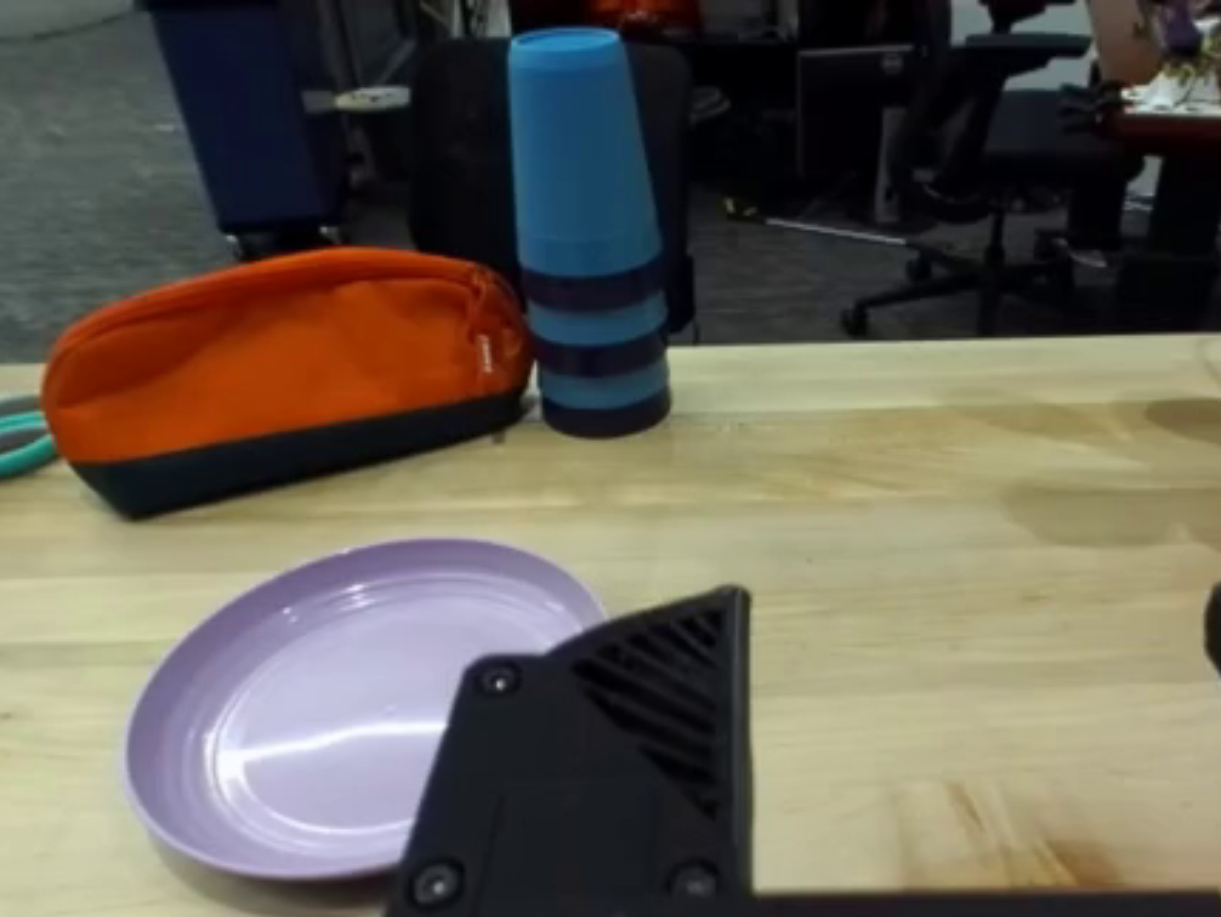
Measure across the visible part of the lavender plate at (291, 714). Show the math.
True size: about 16.9 cm
Opposite edges: (196, 858), (466, 540)
Size in pixels = sqrt((466 - 196)^2 + (858 - 540)^2) = 417 px
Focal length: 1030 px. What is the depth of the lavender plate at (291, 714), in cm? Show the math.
Depth = focal length * true size / size in pixels = 1030 * 16.9 / 417 = 41.7 cm
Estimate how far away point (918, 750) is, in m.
0.390
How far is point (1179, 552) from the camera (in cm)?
48.8
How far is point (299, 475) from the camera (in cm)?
54.3
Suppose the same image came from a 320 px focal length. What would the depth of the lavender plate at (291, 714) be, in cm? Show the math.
Depth = focal length * true size / size in pixels = 320 * 16.9 / 417 = 13.0 cm
